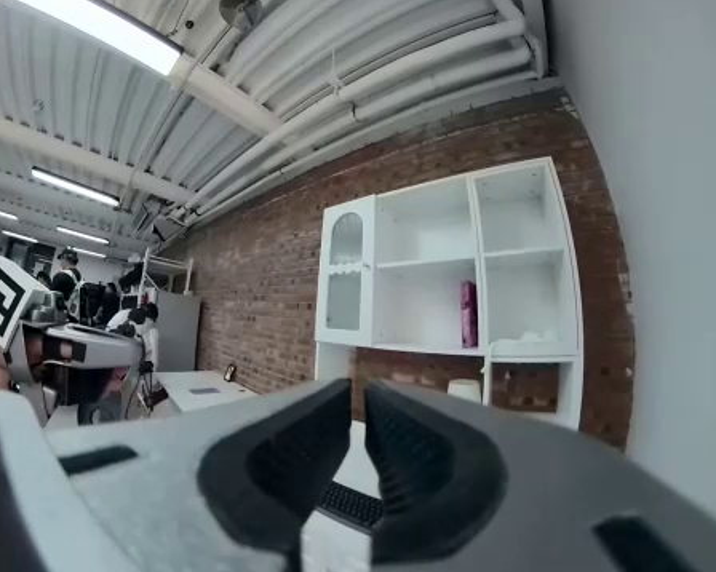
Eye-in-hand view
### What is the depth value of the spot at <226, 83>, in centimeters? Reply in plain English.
The distance between the lens and the spot at <226, 83> is 117.6 centimeters.

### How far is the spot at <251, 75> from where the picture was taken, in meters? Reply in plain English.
From where the picture was taken, the spot at <251, 75> is about 1.218 meters away.

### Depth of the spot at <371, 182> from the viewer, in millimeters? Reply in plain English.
The depth of the spot at <371, 182> is 1439 millimeters.

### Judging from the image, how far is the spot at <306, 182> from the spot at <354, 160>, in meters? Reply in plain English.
The Euclidean distance from the spot at <306, 182> to the spot at <354, 160> measures 0.463 meters.

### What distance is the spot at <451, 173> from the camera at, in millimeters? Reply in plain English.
From the lens, the spot at <451, 173> is about 1153 millimeters away.

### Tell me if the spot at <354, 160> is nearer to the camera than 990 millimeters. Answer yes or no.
No

